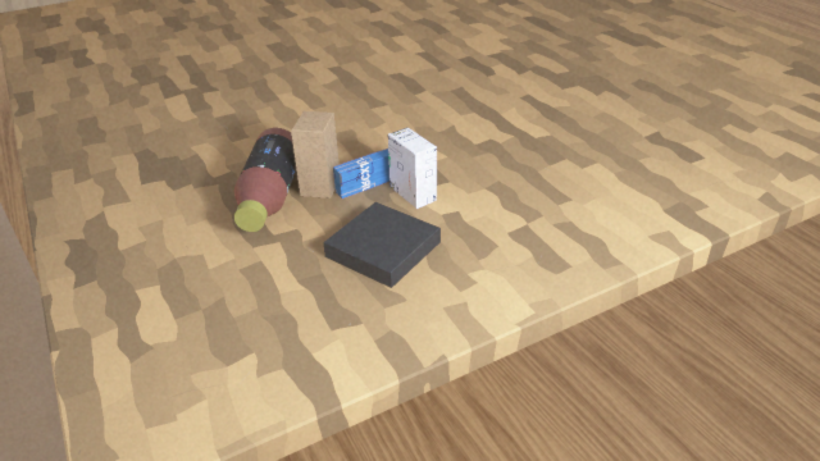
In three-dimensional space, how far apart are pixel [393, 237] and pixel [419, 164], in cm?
8.9
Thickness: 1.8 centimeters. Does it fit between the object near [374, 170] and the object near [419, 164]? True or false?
false
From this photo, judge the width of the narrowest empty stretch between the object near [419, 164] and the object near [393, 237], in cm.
3.5
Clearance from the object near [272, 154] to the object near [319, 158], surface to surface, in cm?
0.7
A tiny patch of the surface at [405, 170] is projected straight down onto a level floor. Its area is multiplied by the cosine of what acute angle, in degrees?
90
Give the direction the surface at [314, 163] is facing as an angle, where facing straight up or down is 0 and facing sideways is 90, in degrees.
90
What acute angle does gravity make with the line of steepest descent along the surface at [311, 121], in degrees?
90
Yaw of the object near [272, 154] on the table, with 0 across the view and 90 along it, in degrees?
87
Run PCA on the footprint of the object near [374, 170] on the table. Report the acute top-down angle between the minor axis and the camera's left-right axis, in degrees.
58
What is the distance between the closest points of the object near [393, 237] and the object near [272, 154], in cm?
6.8
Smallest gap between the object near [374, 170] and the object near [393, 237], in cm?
5.0
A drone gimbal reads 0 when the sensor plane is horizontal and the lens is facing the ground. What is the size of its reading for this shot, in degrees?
53
